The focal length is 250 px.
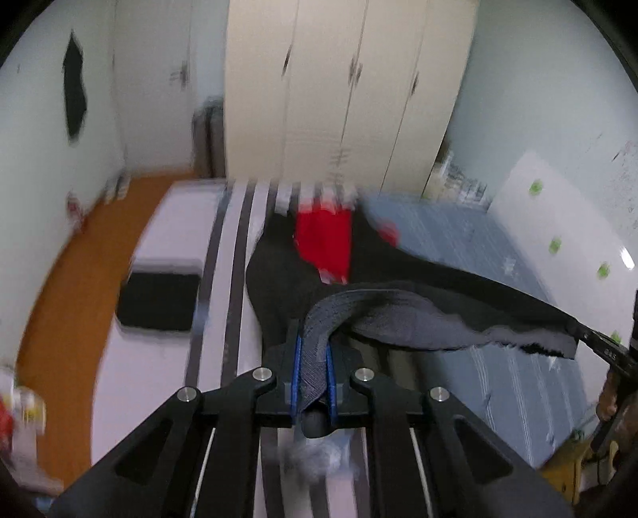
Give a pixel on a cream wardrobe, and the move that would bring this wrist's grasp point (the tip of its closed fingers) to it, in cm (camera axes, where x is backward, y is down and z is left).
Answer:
[339,88], offset (-102.9, -103.7, -16.4)

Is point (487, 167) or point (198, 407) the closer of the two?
point (198, 407)

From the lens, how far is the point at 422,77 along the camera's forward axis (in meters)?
1.09

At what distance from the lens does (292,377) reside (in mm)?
81

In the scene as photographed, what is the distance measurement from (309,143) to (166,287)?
4.019 ft

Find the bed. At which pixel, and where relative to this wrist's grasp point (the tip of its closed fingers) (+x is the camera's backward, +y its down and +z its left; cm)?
(499,255), offset (-77.5, -5.8, -88.7)

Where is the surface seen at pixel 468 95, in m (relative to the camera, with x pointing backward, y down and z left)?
(-1.437, -1.441, -1.373)

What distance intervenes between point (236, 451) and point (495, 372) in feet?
2.63

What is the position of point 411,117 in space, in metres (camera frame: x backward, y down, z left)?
(-1.305, -0.937, -0.654)

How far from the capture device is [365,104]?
124.5 cm

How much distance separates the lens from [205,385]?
0.46 m

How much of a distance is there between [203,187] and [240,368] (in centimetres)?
79.2

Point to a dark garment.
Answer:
(459, 295)

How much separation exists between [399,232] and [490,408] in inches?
28.30

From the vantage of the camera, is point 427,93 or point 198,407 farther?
point 427,93

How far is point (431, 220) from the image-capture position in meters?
1.01

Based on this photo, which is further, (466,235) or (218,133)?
(218,133)

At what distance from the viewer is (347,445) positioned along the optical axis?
0.40 metres

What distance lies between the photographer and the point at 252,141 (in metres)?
1.35

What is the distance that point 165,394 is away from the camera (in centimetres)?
41.8
